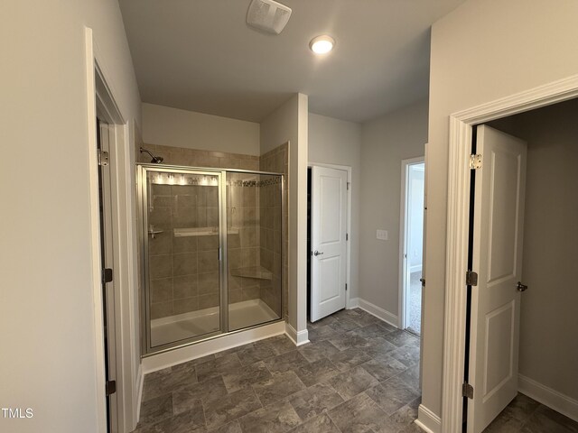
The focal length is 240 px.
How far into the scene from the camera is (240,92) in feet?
8.49

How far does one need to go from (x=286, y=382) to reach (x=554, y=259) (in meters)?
2.36

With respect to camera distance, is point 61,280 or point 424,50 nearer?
point 61,280

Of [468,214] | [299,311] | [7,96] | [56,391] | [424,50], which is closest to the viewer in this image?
[7,96]

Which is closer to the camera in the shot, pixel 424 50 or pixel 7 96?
pixel 7 96

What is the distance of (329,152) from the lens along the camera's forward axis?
3.36m

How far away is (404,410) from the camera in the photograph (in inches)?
71.7

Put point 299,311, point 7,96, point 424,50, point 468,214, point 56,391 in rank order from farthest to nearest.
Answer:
point 299,311
point 424,50
point 468,214
point 56,391
point 7,96

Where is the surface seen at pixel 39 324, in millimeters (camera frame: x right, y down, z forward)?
(-574, 248, 556)

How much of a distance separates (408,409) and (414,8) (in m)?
2.76

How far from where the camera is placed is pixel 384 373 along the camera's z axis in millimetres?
2234

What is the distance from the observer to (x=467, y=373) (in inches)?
60.0

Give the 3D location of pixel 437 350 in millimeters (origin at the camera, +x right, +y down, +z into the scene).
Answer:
(983, 888, 1601)

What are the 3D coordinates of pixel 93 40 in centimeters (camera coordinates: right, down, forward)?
(-73, -66, 90)

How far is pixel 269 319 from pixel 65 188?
2.72 meters

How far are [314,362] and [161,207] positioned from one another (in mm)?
2344

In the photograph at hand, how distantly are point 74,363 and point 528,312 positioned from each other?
290 centimetres

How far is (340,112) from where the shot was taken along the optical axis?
125 inches

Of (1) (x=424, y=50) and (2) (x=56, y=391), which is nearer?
(2) (x=56, y=391)

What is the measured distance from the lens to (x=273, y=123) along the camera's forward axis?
3152mm

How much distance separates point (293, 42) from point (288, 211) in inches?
64.4

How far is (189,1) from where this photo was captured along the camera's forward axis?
144 cm

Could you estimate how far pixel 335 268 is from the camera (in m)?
3.40
